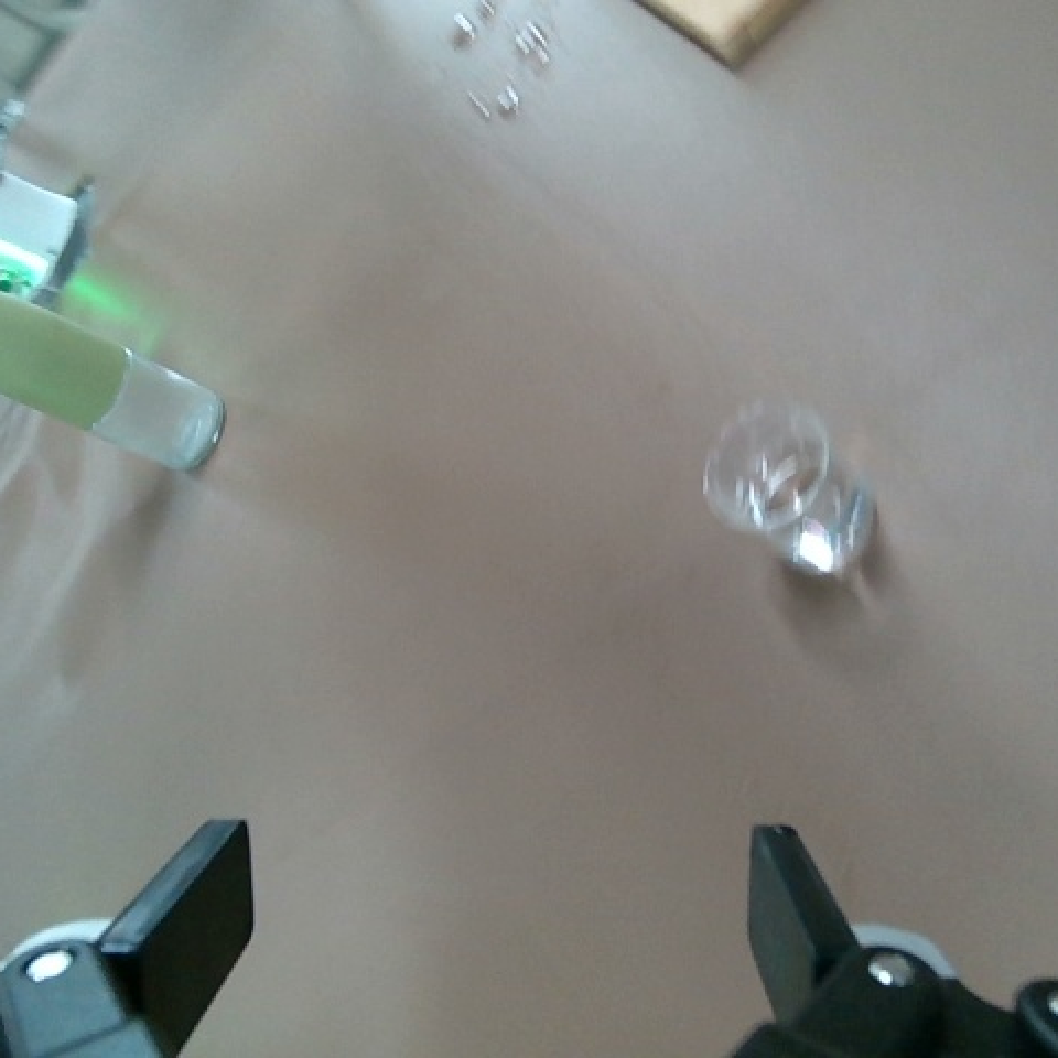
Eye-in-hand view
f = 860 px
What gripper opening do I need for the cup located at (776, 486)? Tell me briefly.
50 millimeters
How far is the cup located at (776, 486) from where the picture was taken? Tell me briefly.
Roughly 366 millimeters.
